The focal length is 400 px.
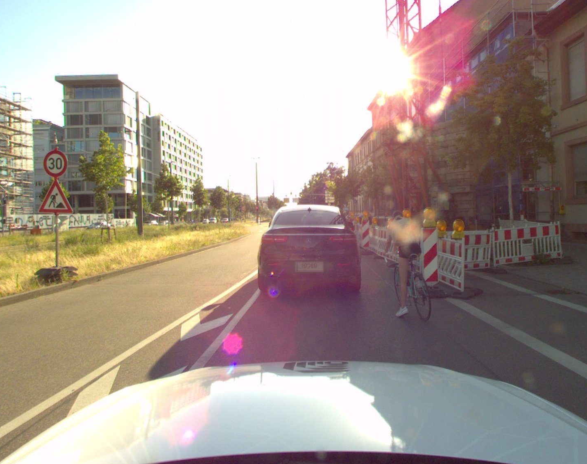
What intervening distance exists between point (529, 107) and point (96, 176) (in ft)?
63.5

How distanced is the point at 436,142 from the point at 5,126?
70760 mm

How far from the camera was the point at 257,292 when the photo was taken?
792cm

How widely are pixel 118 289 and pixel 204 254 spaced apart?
7.04m

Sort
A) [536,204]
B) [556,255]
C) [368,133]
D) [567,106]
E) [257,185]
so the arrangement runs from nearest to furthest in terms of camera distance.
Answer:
[556,255] < [567,106] < [536,204] < [368,133] < [257,185]

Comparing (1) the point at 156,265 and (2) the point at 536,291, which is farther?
(1) the point at 156,265

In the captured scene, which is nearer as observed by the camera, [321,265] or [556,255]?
[321,265]

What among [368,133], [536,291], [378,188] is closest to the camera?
[536,291]

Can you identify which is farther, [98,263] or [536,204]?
[536,204]

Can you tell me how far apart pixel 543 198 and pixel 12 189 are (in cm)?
7297

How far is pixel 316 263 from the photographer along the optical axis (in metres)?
7.10

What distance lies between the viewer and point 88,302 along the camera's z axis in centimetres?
720

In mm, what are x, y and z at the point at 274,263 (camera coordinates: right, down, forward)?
(-324, 550, 7199)

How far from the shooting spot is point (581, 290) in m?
7.45

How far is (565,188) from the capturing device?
1453cm

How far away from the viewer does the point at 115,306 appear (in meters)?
6.88

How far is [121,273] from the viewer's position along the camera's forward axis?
10628 mm

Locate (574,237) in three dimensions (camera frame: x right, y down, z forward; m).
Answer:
(10.43, 0.17, 14.30)

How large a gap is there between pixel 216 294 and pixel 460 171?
1199 centimetres

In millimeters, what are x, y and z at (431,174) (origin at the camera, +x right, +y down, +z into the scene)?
(5954, -2448, 16738)

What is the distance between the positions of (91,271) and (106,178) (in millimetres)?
12694

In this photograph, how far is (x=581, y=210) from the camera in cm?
1376

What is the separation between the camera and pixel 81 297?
7713 millimetres
